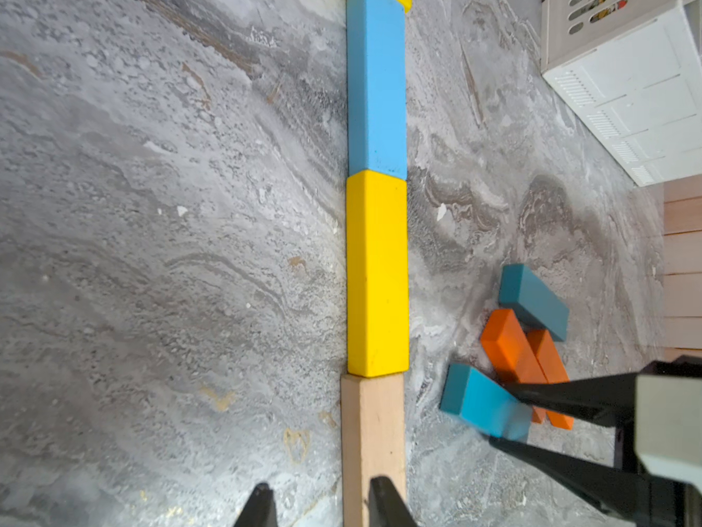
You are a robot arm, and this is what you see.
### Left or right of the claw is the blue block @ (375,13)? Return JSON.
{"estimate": "right"}

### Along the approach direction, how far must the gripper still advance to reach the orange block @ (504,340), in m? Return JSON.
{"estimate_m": 0.136}

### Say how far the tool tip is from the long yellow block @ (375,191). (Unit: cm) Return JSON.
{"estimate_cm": 11.9}

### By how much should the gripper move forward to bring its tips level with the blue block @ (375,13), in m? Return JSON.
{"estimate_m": 0.142}

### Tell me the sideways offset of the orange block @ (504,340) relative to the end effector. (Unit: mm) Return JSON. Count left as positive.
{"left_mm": -122}

